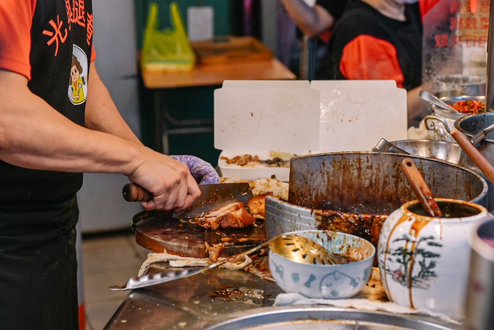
**Question:** Between the round wooden chopping block and the white cloth near (357,306), which is nearer the lens?
**Answer:** the white cloth

**Question:** Let me know the depth of the large metal wok near (360,191). (in feet) Roughly is fine.
**Answer:** 6 feet

**Question:** Please compare the spot at pixel (373,136) and the metal ladle near (274,244) and say which is nearer to the camera.
**Answer:** the metal ladle near (274,244)

**Question:** Which one is closer up, the metal cleaver or the spot at pixel (241,168)?
**Answer:** the metal cleaver

**Question:** How far off is the round wooden chopping block near (191,236) from the large metal wok near (360,191) in feet? Roughly is fine.
**Answer:** 1 foot

**Question:** Has the ceramic jar with painted tree got more than 2 feet of space between it and the camera?
**Answer:** yes

**Question:** Which one is less deep in the scene, the spot at pixel (274,117) or the spot at pixel (459,260)?
**Answer:** the spot at pixel (459,260)

